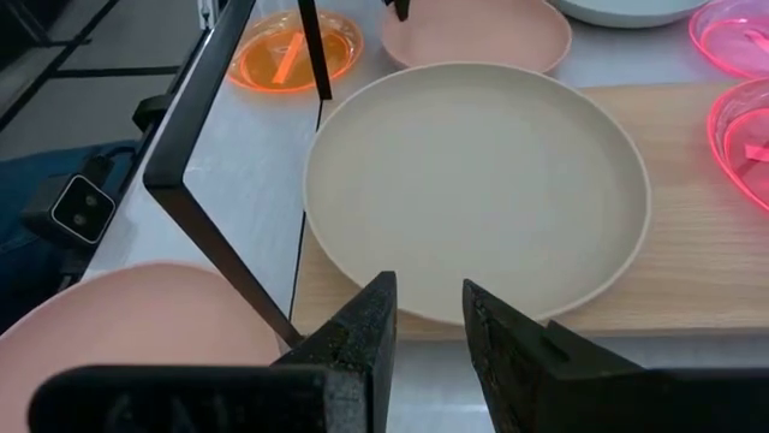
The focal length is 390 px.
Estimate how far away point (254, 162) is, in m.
0.346
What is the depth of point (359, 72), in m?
0.409
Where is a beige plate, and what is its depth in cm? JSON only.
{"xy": [477, 189], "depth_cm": 25.6}
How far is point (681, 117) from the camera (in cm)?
28.0
